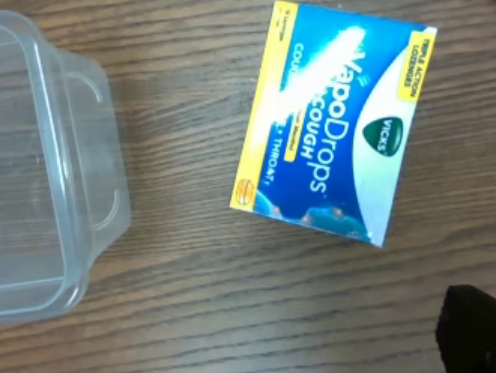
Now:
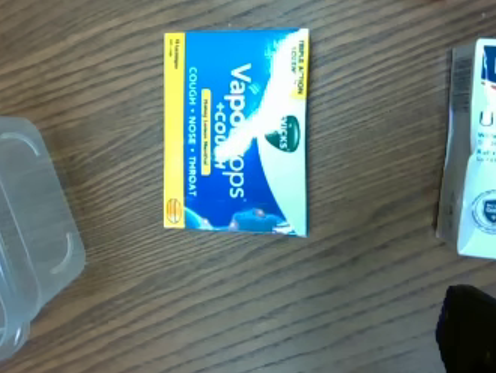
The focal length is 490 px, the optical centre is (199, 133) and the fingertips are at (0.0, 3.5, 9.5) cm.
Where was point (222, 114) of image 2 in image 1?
[321, 101]
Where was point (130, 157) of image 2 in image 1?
[199, 124]
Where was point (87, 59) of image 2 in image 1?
[175, 10]
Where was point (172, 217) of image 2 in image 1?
[241, 198]
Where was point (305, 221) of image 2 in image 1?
[385, 231]
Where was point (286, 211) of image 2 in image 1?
[367, 216]
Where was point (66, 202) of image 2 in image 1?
[122, 157]
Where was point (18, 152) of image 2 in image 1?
[80, 94]
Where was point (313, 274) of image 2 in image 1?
[370, 285]
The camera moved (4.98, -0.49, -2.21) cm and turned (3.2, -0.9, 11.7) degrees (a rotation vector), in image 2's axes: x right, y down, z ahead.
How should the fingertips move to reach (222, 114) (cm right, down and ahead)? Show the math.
Same point in image 1: (321, 101)
Lens distortion: small
Without the rotation = (321, 101) rotated by (-3.2, 0.9, -11.7) degrees = (322, 103)
Parallax in x = 322 - 222 = 100 px
Pixels from centre = 322 - 199 = 123 px
Depth = (focal length · move right - pixels from centre · move ahead) / parallax = (490 · 4.98 - 123 · (-2.21)) / 100 = (2440.2 - (-271.83)) / 100 = 2712.03 / 100 = 27.1 cm
Right of the camera = (x - centre x) · depth / focal length = (222 - 199) · 27.1 / 490 = 1.3 cm
Down from the camera = (y - centre y) · depth / focal length = (114 - 133) · 27.1 / 490 = -1.1 cm
Offset = (right, down, depth) - fingertips = (1.3, -1.1, 27.1) - (0.0, 3.5, 9.5) = (1.3, -4.6, 17.6) cm
Is that point where the fingertips would close? no
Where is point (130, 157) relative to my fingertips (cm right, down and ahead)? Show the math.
Same point in image 1: (199, 124)
Lens distortion: small
Without the rotation = (199, 124) rotated by (-3.2, 0.9, -11.7) degrees = (208, 151)
Parallax in x = 208 - 130 = 78 px
Pixels from centre = 208 - 199 = 9 px
Depth = (focal length · move right - pixels from centre · move ahead) / parallax = (490 · 4.98 - 9 · (-2.21)) / 78 = (2440.2 - (-19.89)) / 78 = 2460.09 / 78 = 31.5 cm
Right of the camera = (x - centre x) · depth / focal length = (130 - 199) · 31.5 / 490 = -4.4 cm
Down from the camera = (y - centre y) · depth / focal length = (157 - 133) · 31.5 / 490 = 1.5 cm
Offset = (right, down, depth) - fingertips = (-4.4, 1.5, 31.5) - (0.0, 3.5, 9.5) = (-4.4, -2.0, 22.0) cm
Is that point where the fingertips would close? no
